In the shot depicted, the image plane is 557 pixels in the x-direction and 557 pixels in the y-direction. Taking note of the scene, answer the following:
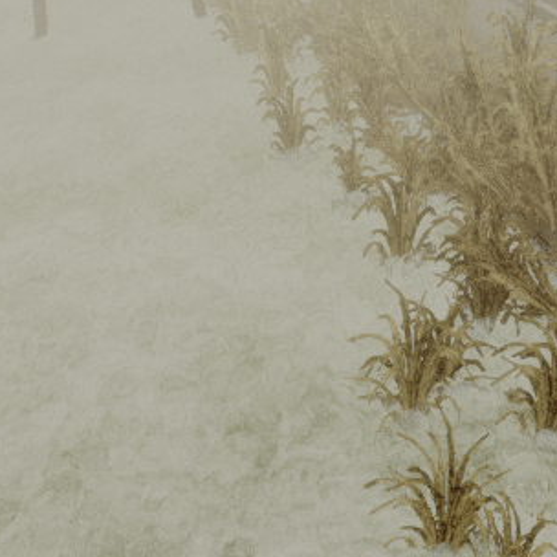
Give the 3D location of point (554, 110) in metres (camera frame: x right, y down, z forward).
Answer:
(4.09, -2.45, 8.53)

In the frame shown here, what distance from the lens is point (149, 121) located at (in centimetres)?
1183

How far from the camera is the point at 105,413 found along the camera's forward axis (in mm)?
6270

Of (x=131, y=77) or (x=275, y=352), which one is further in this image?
(x=131, y=77)

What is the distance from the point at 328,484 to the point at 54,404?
3173mm

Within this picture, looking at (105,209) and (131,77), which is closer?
(105,209)

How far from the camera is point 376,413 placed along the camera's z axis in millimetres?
5749

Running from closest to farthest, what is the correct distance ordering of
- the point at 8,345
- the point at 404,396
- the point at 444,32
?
the point at 404,396 < the point at 8,345 < the point at 444,32

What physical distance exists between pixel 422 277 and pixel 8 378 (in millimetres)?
5005

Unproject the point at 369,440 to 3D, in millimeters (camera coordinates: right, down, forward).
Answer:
(888, 1583, 5510)

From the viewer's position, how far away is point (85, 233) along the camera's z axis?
356 inches

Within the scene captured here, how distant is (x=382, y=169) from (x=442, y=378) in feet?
17.4

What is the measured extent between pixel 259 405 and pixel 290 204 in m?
3.81

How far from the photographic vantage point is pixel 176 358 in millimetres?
6755

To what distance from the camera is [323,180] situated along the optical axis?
9376mm

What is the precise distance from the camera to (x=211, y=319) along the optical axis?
23.6 ft

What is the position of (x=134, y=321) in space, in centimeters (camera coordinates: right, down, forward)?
(-173, 56, 735)

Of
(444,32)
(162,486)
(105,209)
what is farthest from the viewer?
(444,32)

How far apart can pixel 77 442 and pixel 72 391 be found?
74 cm

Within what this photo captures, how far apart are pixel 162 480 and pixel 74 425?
128 cm

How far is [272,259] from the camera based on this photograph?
7961 mm

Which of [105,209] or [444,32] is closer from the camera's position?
[105,209]

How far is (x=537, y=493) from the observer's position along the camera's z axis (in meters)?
4.82
